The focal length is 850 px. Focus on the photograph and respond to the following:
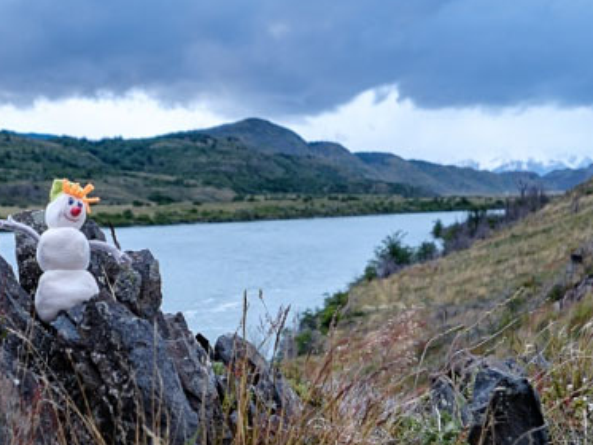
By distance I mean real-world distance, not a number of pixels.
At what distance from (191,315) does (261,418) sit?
785 inches

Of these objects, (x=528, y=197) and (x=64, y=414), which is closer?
(x=64, y=414)

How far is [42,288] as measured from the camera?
4737 mm

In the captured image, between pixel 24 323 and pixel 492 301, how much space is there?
2692 cm

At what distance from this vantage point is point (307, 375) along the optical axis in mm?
6570

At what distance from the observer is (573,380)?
7.30 meters

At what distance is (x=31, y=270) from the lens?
551 centimetres

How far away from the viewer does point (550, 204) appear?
62505 millimetres

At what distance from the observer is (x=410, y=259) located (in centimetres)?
5240

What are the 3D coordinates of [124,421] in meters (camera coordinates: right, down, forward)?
(-0.88, 1.02, 4.25)

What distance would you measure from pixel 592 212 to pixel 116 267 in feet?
159

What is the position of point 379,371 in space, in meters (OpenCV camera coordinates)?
(0.51, 0.98, 5.79)

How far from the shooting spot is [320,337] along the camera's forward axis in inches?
321

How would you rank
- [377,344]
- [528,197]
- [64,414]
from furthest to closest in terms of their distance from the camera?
[528,197] > [377,344] > [64,414]

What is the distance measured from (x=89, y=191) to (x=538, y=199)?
66339 millimetres

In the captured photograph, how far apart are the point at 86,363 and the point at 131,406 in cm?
36

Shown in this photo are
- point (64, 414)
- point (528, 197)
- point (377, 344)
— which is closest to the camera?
point (64, 414)

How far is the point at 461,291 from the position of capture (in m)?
34.8

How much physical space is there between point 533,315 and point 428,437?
18.4 meters

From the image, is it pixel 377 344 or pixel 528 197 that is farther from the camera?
pixel 528 197

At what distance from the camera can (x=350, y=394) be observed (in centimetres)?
527

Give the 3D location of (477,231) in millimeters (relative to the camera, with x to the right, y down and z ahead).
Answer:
(11363, 608, 58974)
